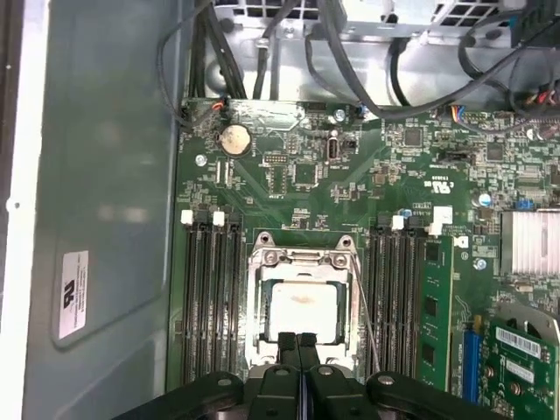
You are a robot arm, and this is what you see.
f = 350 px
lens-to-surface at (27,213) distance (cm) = 9.0
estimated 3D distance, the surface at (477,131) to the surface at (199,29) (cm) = 21.2
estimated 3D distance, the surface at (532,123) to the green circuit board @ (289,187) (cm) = 17.7
